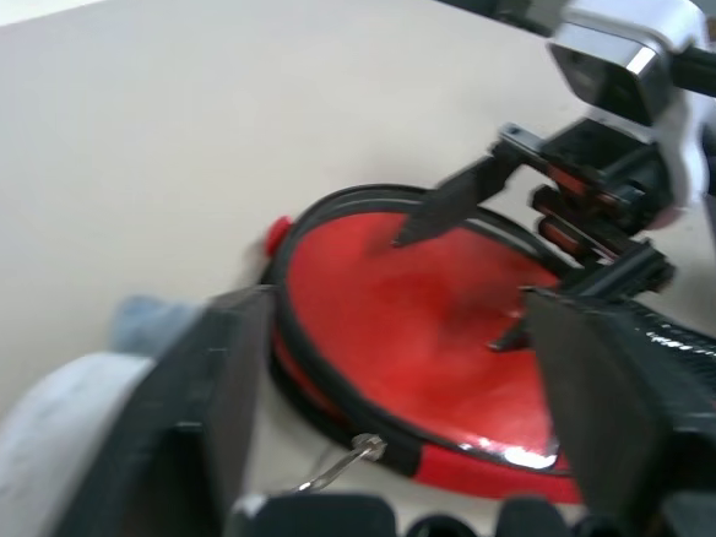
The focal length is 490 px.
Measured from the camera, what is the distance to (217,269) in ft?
0.81

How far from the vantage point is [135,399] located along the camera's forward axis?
67 millimetres

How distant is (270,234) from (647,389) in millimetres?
210

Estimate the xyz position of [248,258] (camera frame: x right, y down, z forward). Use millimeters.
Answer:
(-58, -6, 256)

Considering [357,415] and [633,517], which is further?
[357,415]

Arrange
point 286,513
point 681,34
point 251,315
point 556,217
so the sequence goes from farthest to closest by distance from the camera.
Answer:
point 556,217
point 681,34
point 251,315
point 286,513

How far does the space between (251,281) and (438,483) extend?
0.13 metres

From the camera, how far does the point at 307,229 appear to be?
25.2cm

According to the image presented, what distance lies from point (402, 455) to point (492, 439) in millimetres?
39

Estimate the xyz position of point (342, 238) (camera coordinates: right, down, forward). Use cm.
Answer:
(-0.8, -1.6, 25.9)

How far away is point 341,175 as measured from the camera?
32.5cm

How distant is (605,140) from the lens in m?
0.20

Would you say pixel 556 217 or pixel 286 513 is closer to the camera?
pixel 286 513

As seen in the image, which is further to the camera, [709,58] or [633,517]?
[709,58]

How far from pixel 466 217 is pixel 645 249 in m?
0.09

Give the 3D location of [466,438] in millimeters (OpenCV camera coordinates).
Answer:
(43, 67, 191)

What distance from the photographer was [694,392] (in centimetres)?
6.8

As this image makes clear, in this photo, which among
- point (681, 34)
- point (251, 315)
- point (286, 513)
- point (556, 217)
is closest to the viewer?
point (286, 513)

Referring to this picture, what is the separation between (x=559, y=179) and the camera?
0.674 ft

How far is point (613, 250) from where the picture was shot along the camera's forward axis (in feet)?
0.66

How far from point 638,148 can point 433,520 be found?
0.600ft

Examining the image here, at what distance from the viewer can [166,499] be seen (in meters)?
0.07

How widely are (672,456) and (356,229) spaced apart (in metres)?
0.21
